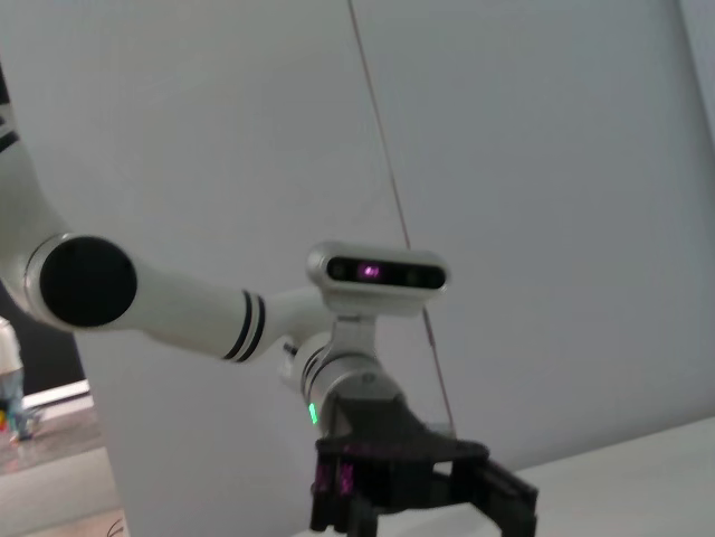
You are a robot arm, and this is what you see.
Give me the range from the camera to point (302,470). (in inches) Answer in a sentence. Point (302,470) is at a depth of 27.7 inches.
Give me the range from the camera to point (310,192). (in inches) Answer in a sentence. Point (310,192) is at a depth of 27.3 inches.
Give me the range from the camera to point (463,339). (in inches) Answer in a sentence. Point (463,339) is at a depth of 28.2 inches.
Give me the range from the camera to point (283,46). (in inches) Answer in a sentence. Point (283,46) is at a depth of 26.7 inches.
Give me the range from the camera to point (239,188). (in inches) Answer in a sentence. Point (239,188) is at a depth of 26.9 inches.
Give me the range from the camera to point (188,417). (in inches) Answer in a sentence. Point (188,417) is at a depth of 27.3 inches.
